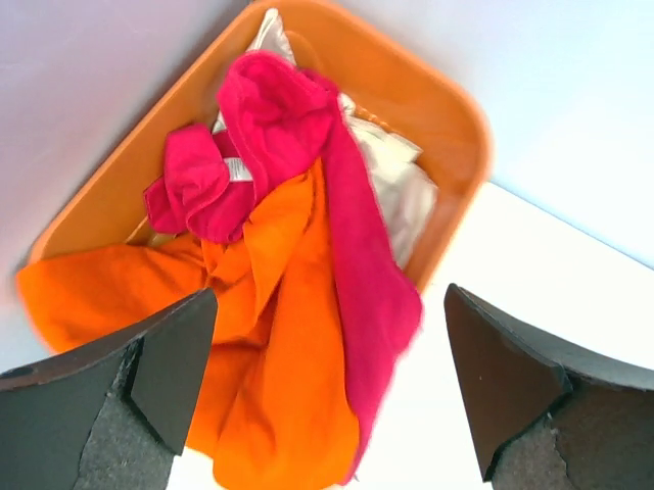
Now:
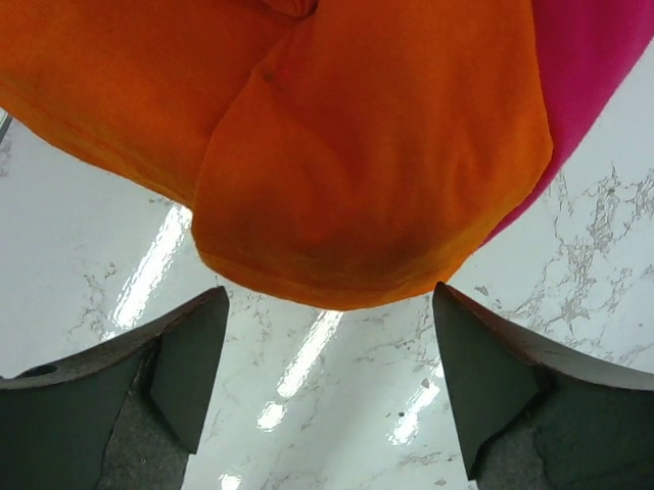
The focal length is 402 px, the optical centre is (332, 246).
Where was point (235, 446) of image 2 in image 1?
out of view
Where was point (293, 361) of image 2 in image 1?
out of view
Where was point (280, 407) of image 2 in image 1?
out of view
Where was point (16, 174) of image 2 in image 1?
hidden
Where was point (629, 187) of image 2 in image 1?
hidden
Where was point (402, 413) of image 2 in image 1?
out of view
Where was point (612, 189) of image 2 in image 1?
hidden
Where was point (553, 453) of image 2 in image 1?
on the gripper
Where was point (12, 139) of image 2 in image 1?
hidden
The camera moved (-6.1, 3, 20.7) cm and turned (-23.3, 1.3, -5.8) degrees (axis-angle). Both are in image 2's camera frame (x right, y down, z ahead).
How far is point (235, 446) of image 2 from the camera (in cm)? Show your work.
In image 1: out of view, so can't triangulate
Depth by eye ≈ 31.4 cm
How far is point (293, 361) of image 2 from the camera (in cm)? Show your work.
In image 1: out of view, so can't triangulate
Depth by eye ≈ 30.9 cm
